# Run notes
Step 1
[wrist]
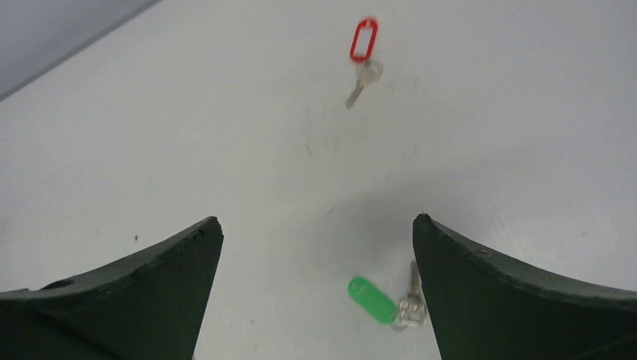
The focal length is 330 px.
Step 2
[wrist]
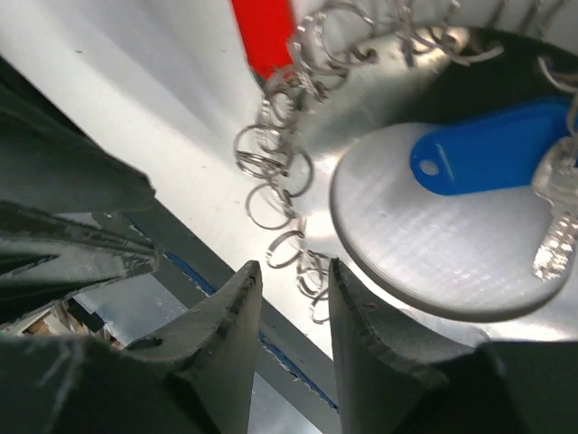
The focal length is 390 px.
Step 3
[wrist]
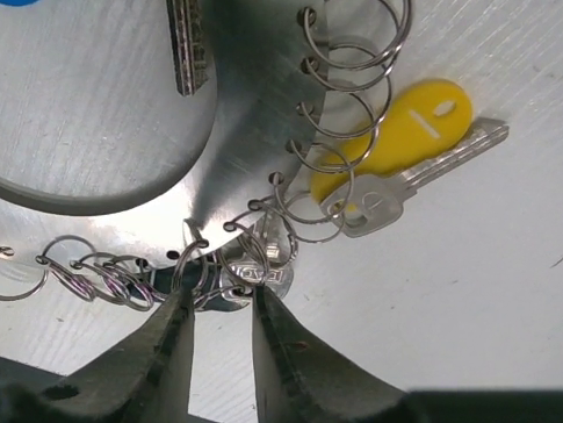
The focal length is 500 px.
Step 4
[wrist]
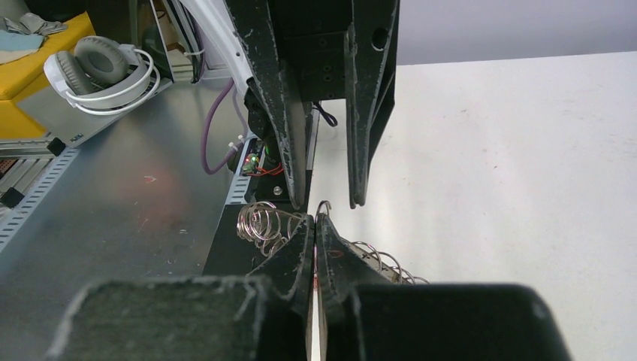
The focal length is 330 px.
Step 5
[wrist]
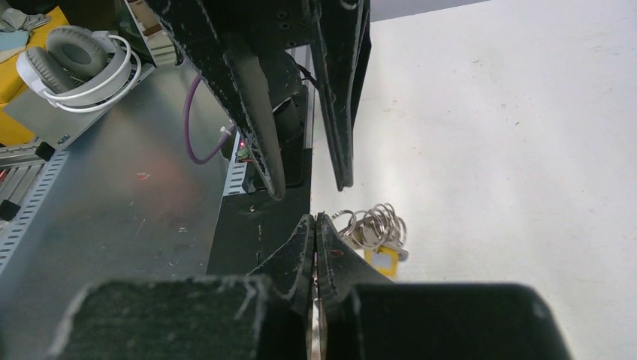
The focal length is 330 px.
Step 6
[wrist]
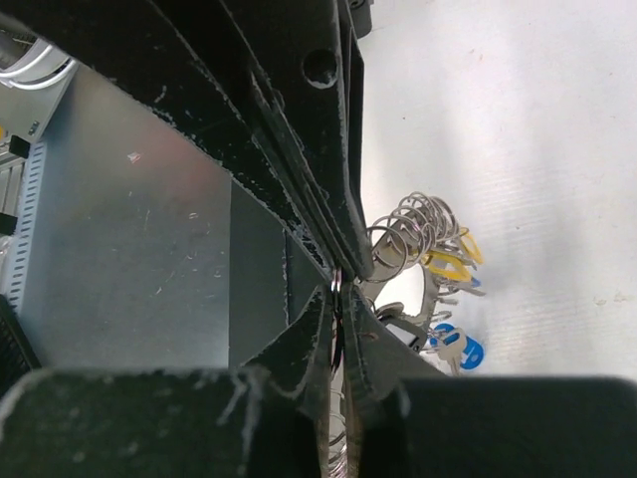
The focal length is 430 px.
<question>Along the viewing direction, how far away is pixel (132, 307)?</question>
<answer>19.2 in</answer>
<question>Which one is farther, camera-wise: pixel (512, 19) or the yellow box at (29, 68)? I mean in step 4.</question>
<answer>The yellow box at (29, 68)</answer>
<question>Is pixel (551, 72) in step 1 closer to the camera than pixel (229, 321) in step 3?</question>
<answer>No</answer>
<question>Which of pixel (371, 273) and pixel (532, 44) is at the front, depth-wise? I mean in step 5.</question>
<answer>Pixel (371, 273)</answer>
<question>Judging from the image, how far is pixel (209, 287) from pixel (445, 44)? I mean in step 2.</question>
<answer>9.6 in</answer>
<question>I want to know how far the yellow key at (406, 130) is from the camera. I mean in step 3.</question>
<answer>5.4 in</answer>
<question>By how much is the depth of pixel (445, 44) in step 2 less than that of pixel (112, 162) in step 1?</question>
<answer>13.3 in</answer>
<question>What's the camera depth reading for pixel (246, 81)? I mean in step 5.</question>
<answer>5.2 in</answer>
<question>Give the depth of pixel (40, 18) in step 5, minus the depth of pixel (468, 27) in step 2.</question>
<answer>75.9 in</answer>
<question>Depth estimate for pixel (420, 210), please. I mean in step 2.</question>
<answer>5.5 in</answer>
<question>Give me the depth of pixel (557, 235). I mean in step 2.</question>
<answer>4.5 in</answer>
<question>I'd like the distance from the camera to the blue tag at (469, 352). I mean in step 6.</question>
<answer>12.2 in</answer>
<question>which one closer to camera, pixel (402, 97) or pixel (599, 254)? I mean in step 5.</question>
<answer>Pixel (599, 254)</answer>
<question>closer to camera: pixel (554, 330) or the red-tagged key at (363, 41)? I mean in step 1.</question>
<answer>Pixel (554, 330)</answer>
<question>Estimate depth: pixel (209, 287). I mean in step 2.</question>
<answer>11.9 in</answer>
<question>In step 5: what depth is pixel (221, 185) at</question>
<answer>18.3 in</answer>
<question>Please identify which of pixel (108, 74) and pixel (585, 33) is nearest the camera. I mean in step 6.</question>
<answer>Pixel (108, 74)</answer>
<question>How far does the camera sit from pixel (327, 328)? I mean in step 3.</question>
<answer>7.8 in</answer>
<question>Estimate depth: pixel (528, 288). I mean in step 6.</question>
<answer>12.2 in</answer>
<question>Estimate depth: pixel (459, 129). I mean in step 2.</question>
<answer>4.3 in</answer>
